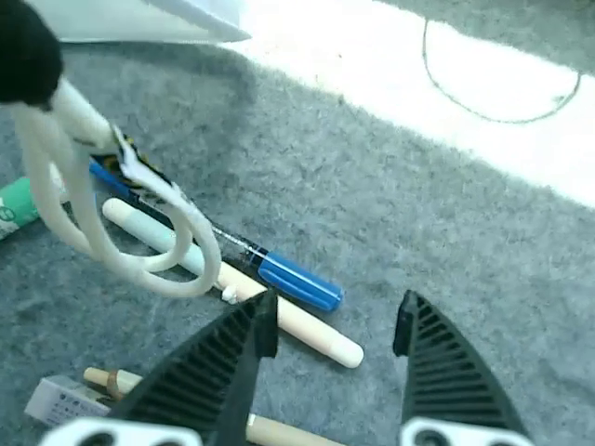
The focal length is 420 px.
Input: depth of the blue pen at (299, 281)
Round it. Write numbers in words.
Output: Nineteen centimetres
Input: What's the z-distance of point (179, 127) from the camera? Round it. Write numbers in words.
Output: Twenty-three centimetres
Input: Estimate how far from the lens point (148, 397) is. Round it. Write numbers in words.
Output: Eight centimetres
Input: So how far away from us is point (68, 320) in this picture? Round it. Write numbers in words.
Output: Nineteen centimetres
Input: Find the depth of point (506, 375). Round it. Write numbers in words.
Output: Nineteen centimetres
